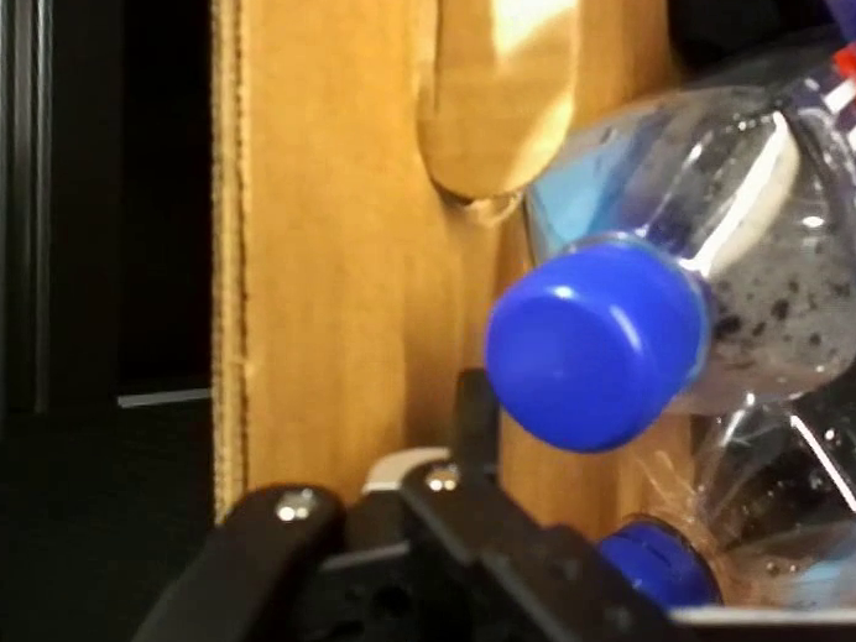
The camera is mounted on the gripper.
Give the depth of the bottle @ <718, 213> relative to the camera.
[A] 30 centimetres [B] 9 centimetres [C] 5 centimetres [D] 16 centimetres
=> [D] 16 centimetres
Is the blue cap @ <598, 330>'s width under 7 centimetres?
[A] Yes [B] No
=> [A] Yes
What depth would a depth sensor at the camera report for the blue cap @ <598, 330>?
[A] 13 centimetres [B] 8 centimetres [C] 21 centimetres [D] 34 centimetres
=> [A] 13 centimetres
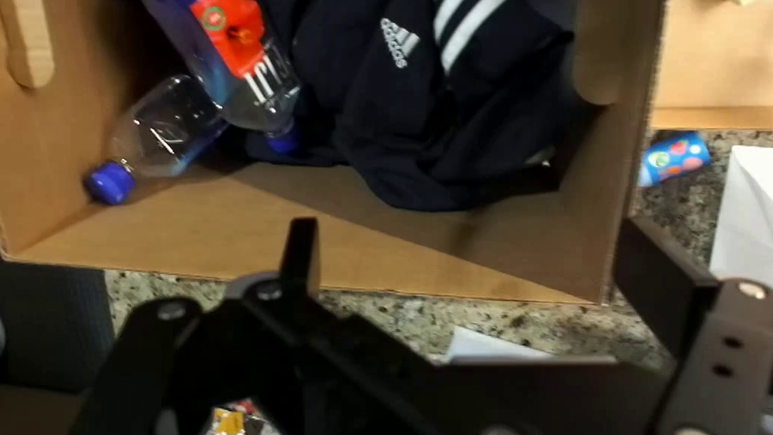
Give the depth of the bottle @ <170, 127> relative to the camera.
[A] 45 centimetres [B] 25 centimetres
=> [A] 45 centimetres
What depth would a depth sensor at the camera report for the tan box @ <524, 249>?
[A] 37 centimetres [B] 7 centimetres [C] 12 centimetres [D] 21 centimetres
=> [A] 37 centimetres
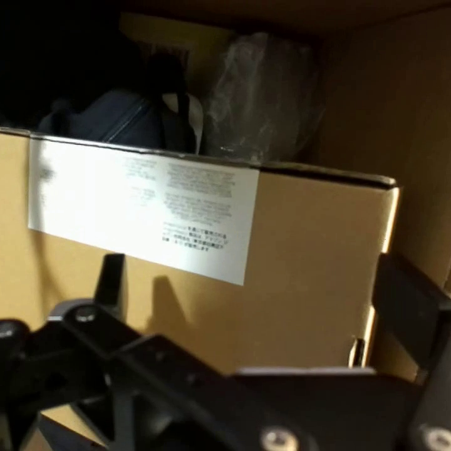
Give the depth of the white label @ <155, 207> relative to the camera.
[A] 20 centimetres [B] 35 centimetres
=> [A] 20 centimetres
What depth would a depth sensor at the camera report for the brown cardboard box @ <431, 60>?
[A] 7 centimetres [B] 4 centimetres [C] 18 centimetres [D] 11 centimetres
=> [C] 18 centimetres
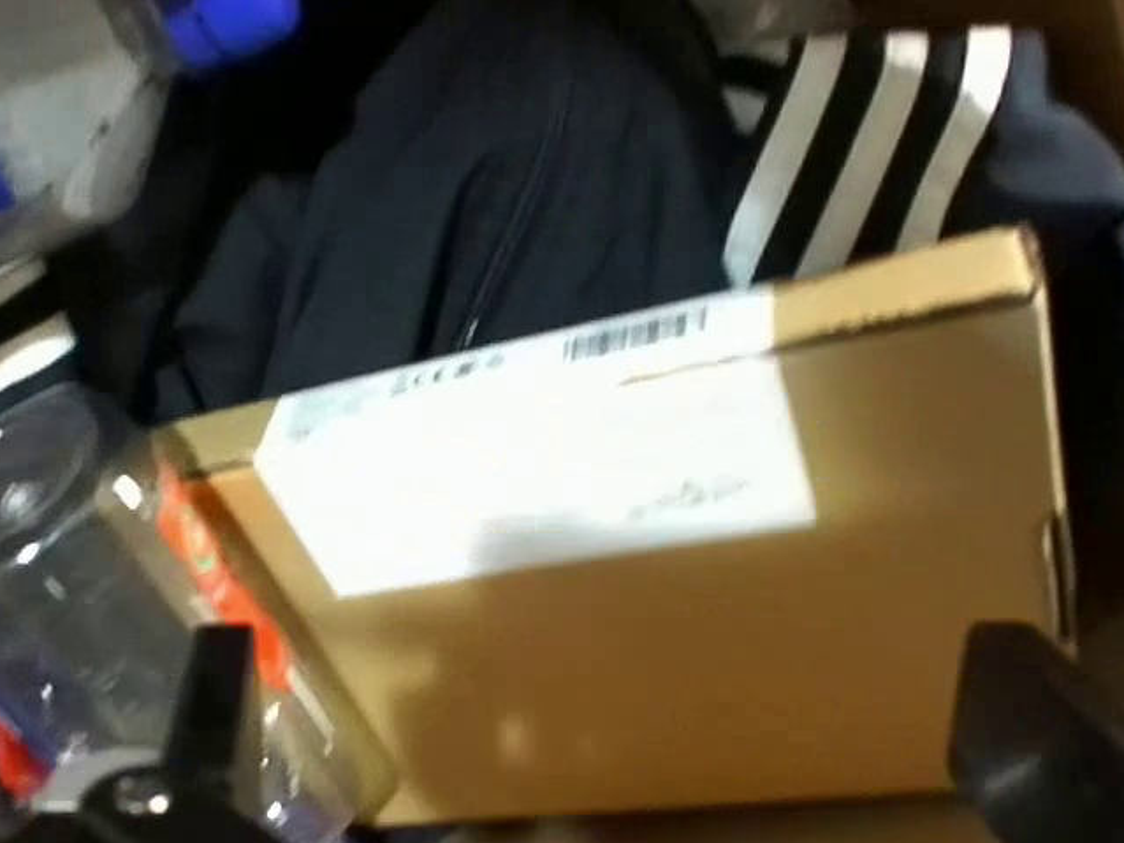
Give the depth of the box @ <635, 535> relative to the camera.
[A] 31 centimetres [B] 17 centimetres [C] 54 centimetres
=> [A] 31 centimetres
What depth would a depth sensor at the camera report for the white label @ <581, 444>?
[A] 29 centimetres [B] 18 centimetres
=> [A] 29 centimetres
